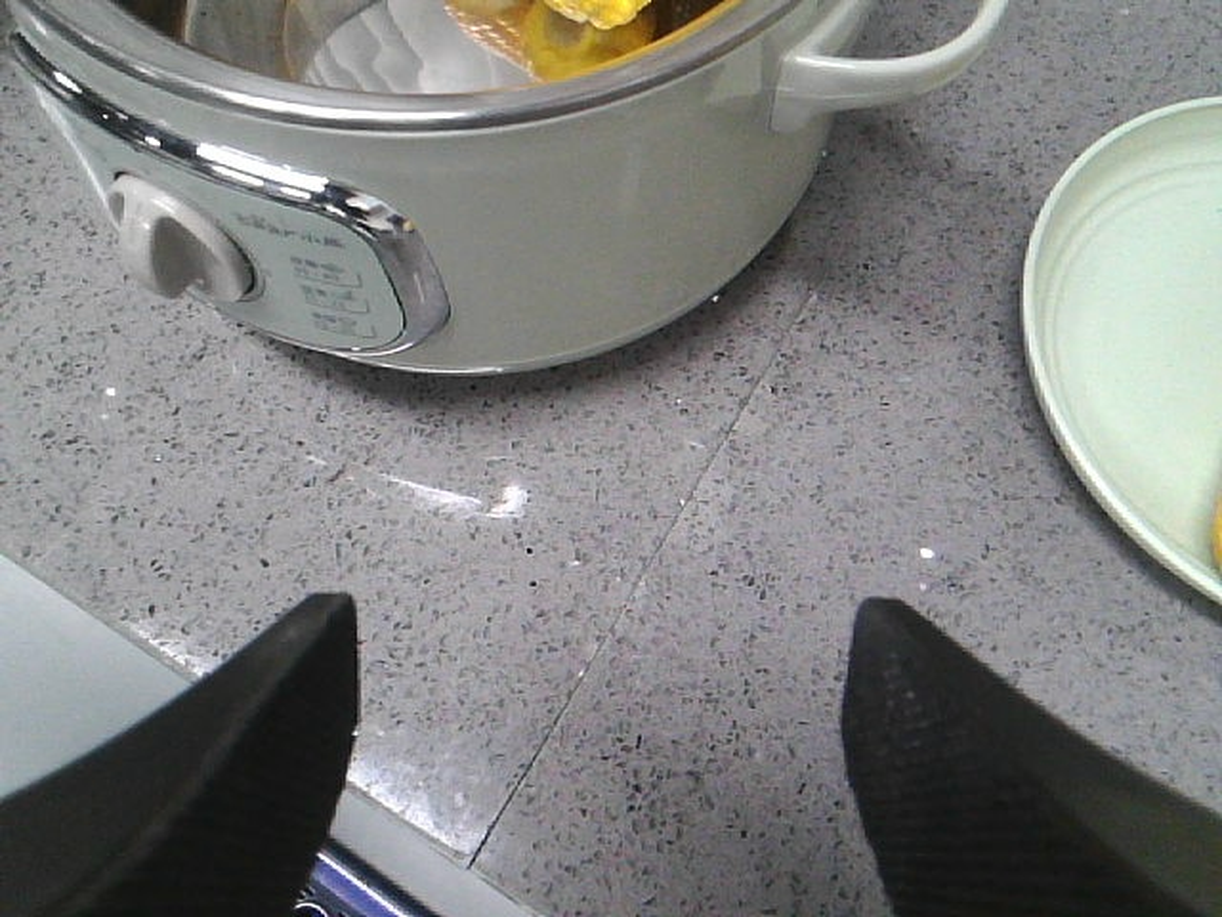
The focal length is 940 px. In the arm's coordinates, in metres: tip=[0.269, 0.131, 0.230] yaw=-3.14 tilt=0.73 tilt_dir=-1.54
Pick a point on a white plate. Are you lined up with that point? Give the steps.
White plate: at (1121, 277)
Where the gripper would land, going straight down: (614, 734)
Offset right in the picture ≈ 0.177 m
Offset up in the picture ≈ 0.158 m
Picture right, in the arm's axes = (cos(yaw), sin(yaw)) = (cos(-3.14), sin(-3.14)) = (-1.000, -0.002)
Picture up, in the arm's axes = (-sin(yaw), cos(yaw)) = (0.002, -1.000)
Move = offset right × picture right + offset up × picture up = 0.177 × (-1.000, -0.002) + 0.158 × (0.002, -1.000) = (-0.177, -0.158) m
New position = tip + move = (0.269, 0.131) + (-0.177, -0.158) = (0.092, -0.027) m
Length of the move = √((-0.177)² + (-0.158)²) = 0.237 m
Lined up (within 0.02 m)? 0.237 ≥ 0.02, so no
